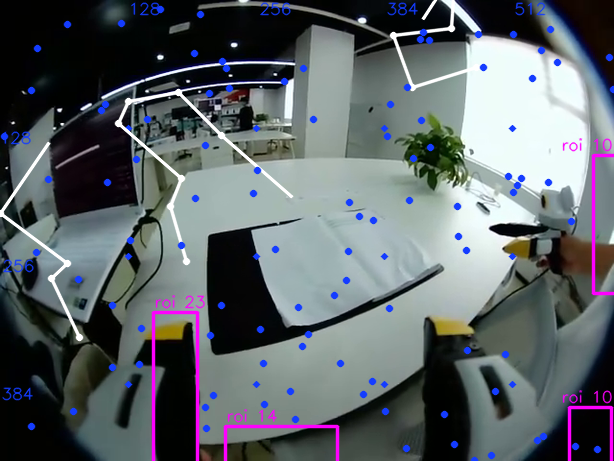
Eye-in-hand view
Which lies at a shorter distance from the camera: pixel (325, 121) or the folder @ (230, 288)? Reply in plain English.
I'd say the folder @ (230, 288).
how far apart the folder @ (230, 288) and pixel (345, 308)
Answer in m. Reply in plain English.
0.206m or so.
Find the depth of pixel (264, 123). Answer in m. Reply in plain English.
It's about 4.876m away.
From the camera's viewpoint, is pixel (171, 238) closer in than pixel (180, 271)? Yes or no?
No
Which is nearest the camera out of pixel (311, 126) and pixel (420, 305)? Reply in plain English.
The closer one is pixel (420, 305).
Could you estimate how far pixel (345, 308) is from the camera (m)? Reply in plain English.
Looks like 0.308m.
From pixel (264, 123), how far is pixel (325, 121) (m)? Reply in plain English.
2.923m or so.
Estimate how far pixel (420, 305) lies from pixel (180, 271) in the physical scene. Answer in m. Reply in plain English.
About 0.482m, straight-line.
